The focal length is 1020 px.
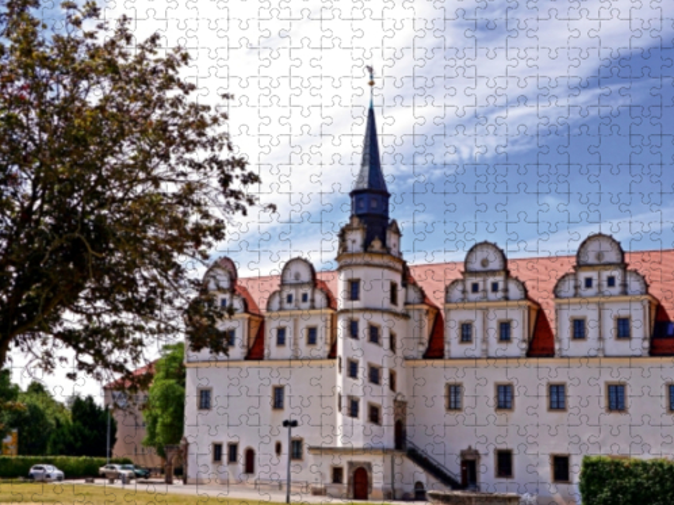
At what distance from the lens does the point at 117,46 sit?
1784cm

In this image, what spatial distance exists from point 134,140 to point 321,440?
115 ft

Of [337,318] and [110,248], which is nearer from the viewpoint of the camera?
[110,248]

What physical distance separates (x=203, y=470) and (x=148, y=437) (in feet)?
56.1

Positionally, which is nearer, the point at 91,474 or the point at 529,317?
the point at 529,317

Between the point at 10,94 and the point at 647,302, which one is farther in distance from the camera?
the point at 647,302

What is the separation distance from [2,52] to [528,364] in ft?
115

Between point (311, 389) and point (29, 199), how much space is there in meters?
35.4

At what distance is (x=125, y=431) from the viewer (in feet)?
240

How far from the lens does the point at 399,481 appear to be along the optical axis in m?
48.4

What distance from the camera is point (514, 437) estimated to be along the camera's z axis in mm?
47625

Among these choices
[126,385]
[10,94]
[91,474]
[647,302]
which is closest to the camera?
[10,94]

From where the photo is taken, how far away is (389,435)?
4868 centimetres

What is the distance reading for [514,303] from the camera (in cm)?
4903

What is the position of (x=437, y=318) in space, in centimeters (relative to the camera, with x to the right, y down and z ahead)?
(516, 341, 5272)

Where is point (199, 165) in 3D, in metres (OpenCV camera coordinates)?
(-2.48, -1.56, 18.35)

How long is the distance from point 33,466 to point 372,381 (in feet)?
84.9

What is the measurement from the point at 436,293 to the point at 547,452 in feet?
35.1

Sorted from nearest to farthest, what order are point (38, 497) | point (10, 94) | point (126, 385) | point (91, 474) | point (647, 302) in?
point (10, 94) < point (126, 385) < point (38, 497) < point (647, 302) < point (91, 474)

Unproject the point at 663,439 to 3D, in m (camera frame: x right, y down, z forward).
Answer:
(13.89, 7.97, 44.17)

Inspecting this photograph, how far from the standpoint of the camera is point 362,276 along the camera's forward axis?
162 ft

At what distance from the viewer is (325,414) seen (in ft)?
168

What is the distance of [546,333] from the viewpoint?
48.8 meters
